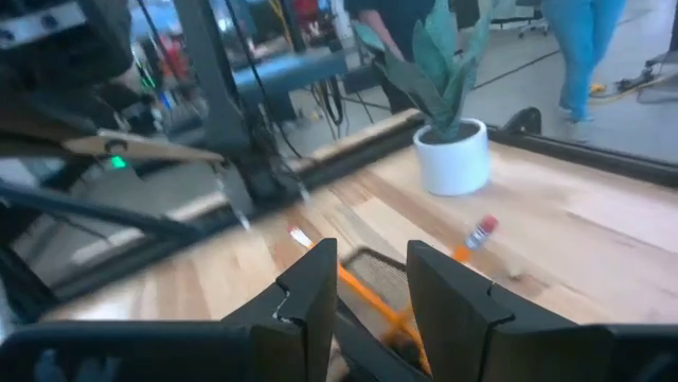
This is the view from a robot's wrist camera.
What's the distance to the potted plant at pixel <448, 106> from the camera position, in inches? 16.5 inches.
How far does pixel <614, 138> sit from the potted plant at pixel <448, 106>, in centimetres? 219.5 centimetres.
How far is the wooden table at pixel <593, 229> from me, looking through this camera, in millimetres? 342 millimetres.
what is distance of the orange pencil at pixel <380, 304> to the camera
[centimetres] 21.9 centimetres.
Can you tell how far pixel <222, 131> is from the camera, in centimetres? 50.6 centimetres.
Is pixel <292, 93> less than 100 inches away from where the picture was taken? Yes.
